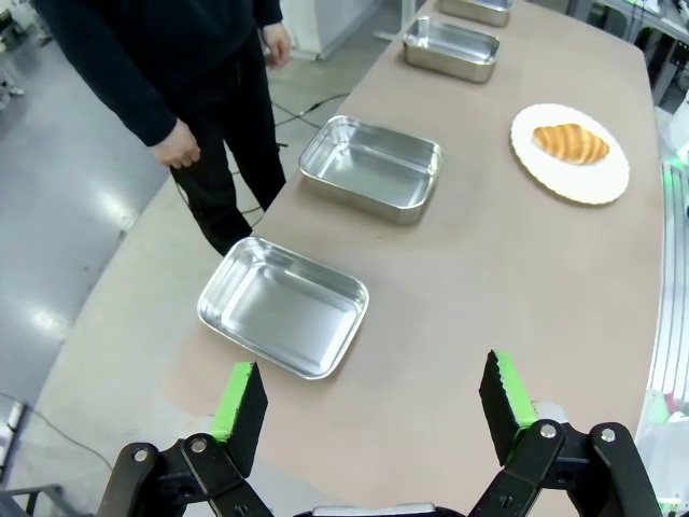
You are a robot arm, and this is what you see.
Question: I'm trying to tell which is farther from the camera, the spot at pixel (272, 74) or the spot at pixel (180, 269).
Answer: the spot at pixel (272, 74)

Question: What's the range from the camera to the spot at pixel (58, 438)? No need to be exact.
Answer: about 1.3 meters

Question: Depth comparison between the spot at pixel (139, 267) and the spot at pixel (438, 466): which is farther?
Answer: the spot at pixel (139, 267)

Question: How far is the spot at pixel (651, 257) from where the picture was taken? No need to be exact.
Answer: about 0.5 meters

